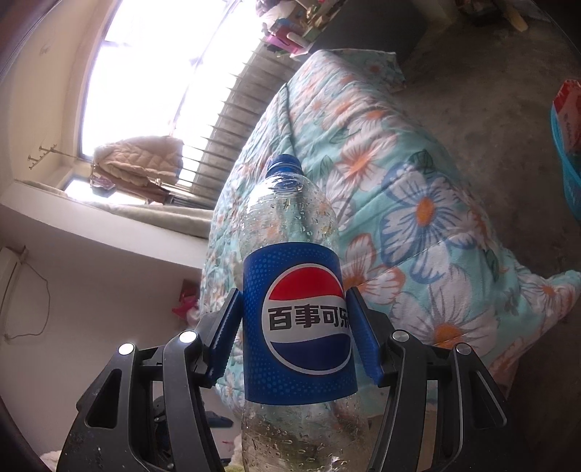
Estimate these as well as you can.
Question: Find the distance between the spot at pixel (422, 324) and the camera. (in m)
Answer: Roughly 0.098 m.

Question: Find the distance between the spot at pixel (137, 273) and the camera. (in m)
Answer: Roughly 1.277 m.

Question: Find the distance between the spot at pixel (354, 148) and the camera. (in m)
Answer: Roughly 0.179 m.

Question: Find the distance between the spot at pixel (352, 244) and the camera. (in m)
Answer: Roughly 0.157 m.

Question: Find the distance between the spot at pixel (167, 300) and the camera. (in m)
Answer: Roughly 1.529 m.

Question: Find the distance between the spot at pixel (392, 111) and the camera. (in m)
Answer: Roughly 0.162 m.

